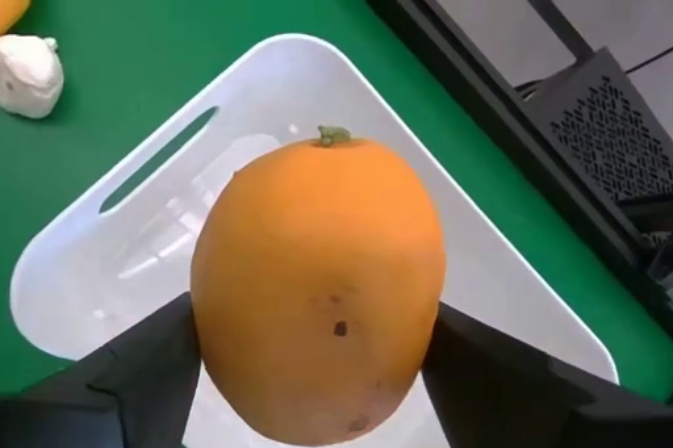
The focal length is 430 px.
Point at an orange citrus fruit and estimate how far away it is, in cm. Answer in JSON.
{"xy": [316, 289], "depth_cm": 7.7}
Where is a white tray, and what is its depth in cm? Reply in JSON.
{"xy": [103, 256], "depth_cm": 20.0}
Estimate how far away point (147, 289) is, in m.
0.203
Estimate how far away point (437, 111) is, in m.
0.244
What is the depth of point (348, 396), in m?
0.084
